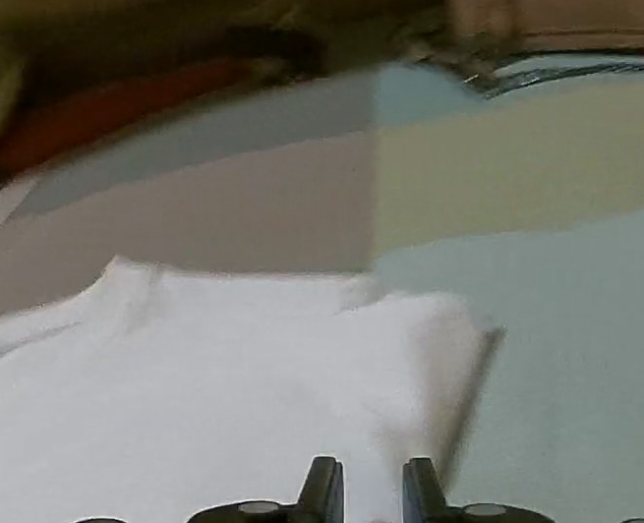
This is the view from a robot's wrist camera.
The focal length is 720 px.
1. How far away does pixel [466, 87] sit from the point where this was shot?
16.3 inches.
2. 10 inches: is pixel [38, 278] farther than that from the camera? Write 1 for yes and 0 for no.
1
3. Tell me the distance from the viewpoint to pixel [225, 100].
19.7 inches.
